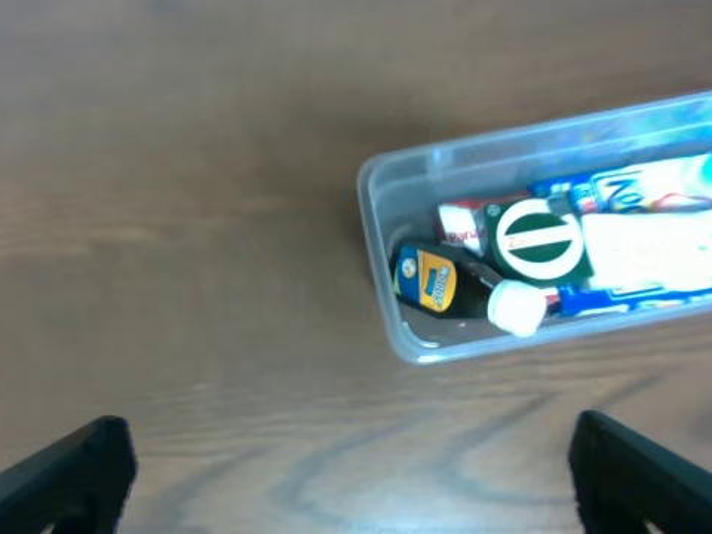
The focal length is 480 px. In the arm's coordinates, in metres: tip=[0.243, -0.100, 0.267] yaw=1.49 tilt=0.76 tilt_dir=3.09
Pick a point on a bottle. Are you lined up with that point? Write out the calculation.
Bottle: pixel (447, 284)
Where the gripper would land, going straight down: (350, 426)
Offset right in the image ≈ 0.063 m
Offset up in the image ≈ 0.088 m
Image right, in the arm's axes = (cos(yaw), sin(yaw)) = (cos(1.49), sin(1.49)) = (0.081, 0.997)
Image up, in the arm's axes = (-sin(yaw), cos(yaw)) = (-0.997, 0.081)
Move = offset right × image right + offset up × image up = 0.063 × (0.081, 0.997) + 0.088 × (-0.997, 0.081) = (-0.083, 0.070) m
Target = tip + move = (0.243, -0.100) + (-0.083, 0.070) = (0.160, -0.030) m
Distance to move = √((-0.083)² + 0.070²) = 0.109 m
Lined up (within 0.02 m)? 0.109 ≥ 0.02, so no
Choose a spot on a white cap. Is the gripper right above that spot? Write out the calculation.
White cap: pixel (516, 301)
Where the gripper would land, going straight down: (350, 426)
Offset right in the image ≈ 0.098 m
Offset up in the image ≈ 0.070 m
Image right, in the arm's axes = (cos(yaw), sin(yaw)) = (cos(1.49), sin(1.49)) = (0.081, 0.997)
Image up, in the arm's axes = (-sin(yaw), cos(yaw)) = (-0.997, 0.081)
Move = offset right × image right + offset up × image up = 0.098 × (0.081, 0.997) + 0.070 × (-0.997, 0.081) = (-0.062, 0.103) m
Target = tip + move = (0.243, -0.100) + (-0.062, 0.103) = (0.181, 0.003) m
Distance to move = √((-0.062)² + 0.103²) = 0.120 m
Lined up (within 0.02 m)? 0.120 ≥ 0.02, so no
